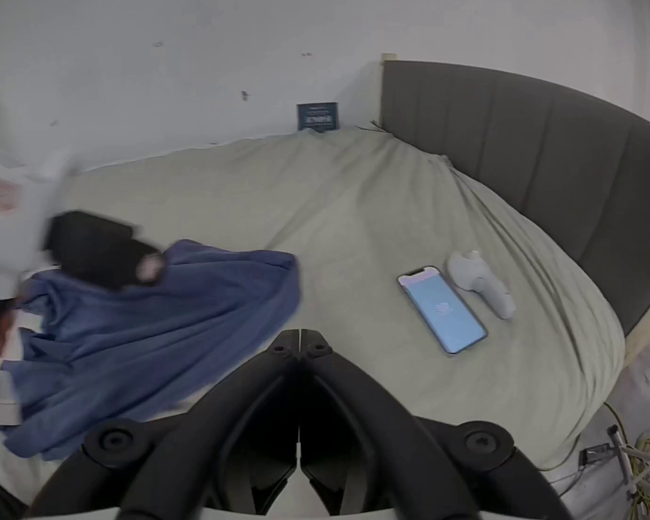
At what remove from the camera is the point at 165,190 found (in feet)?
2.02

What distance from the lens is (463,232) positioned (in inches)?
18.30

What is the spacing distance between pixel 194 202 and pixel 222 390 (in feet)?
1.95

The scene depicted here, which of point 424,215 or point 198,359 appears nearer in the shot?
point 198,359

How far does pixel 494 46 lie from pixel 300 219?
156.1 cm

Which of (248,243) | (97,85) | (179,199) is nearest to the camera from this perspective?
(248,243)

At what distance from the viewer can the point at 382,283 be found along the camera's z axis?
400 mm

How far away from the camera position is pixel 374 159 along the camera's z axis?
72.1cm

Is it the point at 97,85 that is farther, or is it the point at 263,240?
the point at 97,85

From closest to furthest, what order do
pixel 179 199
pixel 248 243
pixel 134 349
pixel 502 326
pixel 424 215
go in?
pixel 134 349
pixel 502 326
pixel 248 243
pixel 424 215
pixel 179 199

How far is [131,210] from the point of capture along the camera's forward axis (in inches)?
21.30

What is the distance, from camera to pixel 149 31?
62.5 cm

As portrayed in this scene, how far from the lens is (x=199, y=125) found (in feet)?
3.15

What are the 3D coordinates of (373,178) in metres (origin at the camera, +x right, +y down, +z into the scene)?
(0.121, -0.198, 0.625)

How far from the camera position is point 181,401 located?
0.25m

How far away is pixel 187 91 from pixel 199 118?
133 millimetres

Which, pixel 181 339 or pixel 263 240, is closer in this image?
pixel 181 339

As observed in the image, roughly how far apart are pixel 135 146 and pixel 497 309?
138.3 cm

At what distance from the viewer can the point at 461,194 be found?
0.54 meters

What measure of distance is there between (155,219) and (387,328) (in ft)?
1.71

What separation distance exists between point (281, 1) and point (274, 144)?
2.063 feet

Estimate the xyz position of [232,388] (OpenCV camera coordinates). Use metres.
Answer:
(-0.026, 0.038, 0.070)

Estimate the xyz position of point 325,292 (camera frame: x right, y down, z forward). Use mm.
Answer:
(2, 47, 389)
